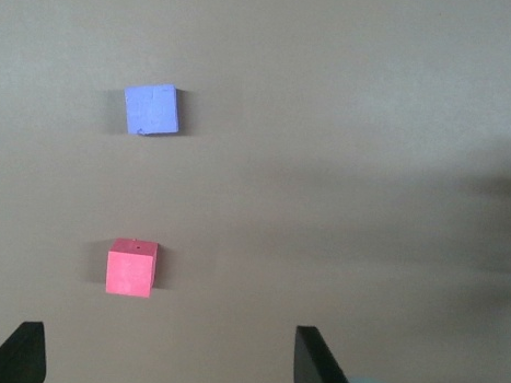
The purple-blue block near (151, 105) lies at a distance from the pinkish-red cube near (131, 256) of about 0.199 metres.
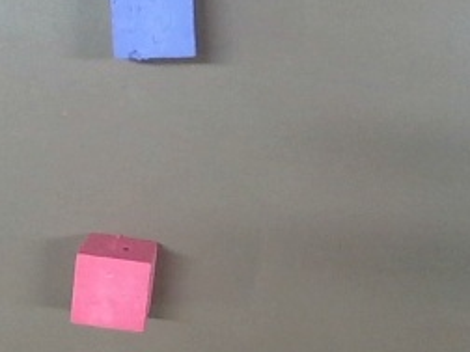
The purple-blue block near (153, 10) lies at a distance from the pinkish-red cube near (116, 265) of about 0.201 metres.
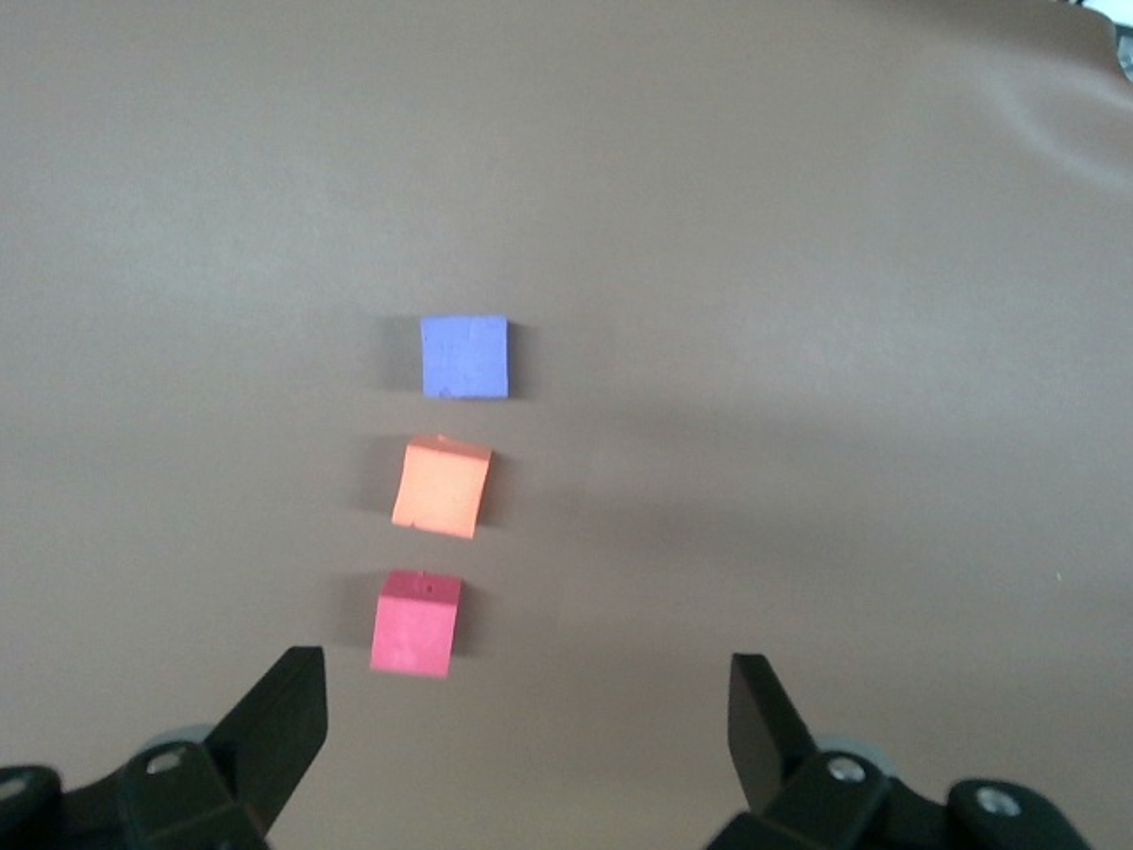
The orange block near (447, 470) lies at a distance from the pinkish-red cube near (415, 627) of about 0.126 metres.
